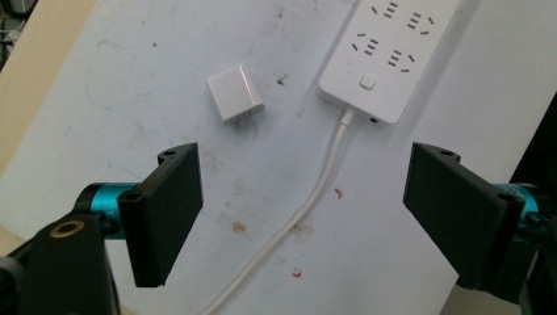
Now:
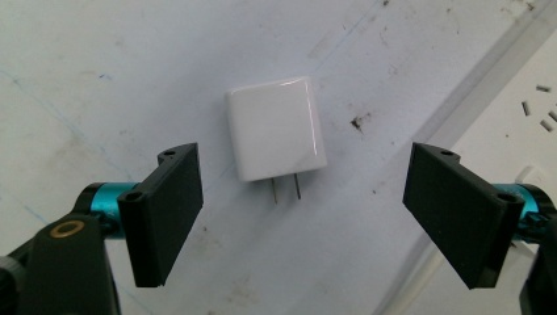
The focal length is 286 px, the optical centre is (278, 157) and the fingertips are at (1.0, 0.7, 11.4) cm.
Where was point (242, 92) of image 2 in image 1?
[213, 79]
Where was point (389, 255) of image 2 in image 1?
[317, 148]
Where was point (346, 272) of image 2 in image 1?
[295, 163]
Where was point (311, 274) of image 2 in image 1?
[277, 169]
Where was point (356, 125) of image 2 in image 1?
[280, 83]
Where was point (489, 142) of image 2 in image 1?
[340, 68]
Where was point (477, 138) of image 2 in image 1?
[333, 68]
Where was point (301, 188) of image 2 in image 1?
[257, 124]
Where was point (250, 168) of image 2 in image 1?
[224, 115]
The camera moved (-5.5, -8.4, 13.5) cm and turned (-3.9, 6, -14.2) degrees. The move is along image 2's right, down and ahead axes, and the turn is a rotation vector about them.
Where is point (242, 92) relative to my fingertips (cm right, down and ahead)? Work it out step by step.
Same point in image 1: (213, 79)
Lens distortion: small
Corrected for the turn = (213, 79) rotated by (3.9, -6, 14.2) degrees = (204, 37)
Disparity in y = 37 − 92 = -55 px
Pixels from centre = 37 − 157 = -120 px
Depth = (focal length × move down − pixels from centre × move ahead) / disparity = (286 × (-8.4) − (-120) × 13.5) / (-55) = (-2402.4 − (-1620)) / (-55) = -782.4 / (-55) = 14.2 cm
Right of the camera = (x − centre x) × depth / focal length = (242 − 278) × 14.2 / 286 = -1.8 cm
Down from the camera = (y − centre y) × depth / focal length = (92 − 157) × 14.2 / 286 = -3.2 cm
Offset = (right, down, depth) − fingertips = (-1.8, -3.2, 14.2) − (1.0, 0.7, 11.4) = (-2.8, -3.9, 2.8) cm
Would the fingertips close on that exact spot? no
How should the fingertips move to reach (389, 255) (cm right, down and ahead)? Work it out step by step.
Same point in image 1: (317, 148)
Lens distortion: small
Corrected for the turn = (317, 148) rotated by (3.9, -6, 14.2) degrees = (291, 135)
Disparity in y = 135 − 255 = -120 px
Pixels from centre = 135 − 157 = -22 px
Depth = (focal length × move down − pixels from centre × move ahead) / disparity = (286 × (-8.4) − (-22) × 13.5) / (-120) = (-2402.4 − (-297)) / (-120) = -2105.4 / (-120) = 17.5 cm
Right of the camera = (x − centre x) × depth / focal length = (389 − 278) × 17.5 / 286 = 6.8 cm
Down from the camera = (y − centre y) × depth / focal length = (255 − 157) × 17.5 / 286 = 6.0 cm
Offset = (right, down, depth) − fingertips = (6.8, 6.0, 17.5) − (1.0, 0.7, 11.4) = (5.8, 5.3, 6.1) cm
Would the fingertips close on that exact spot? no
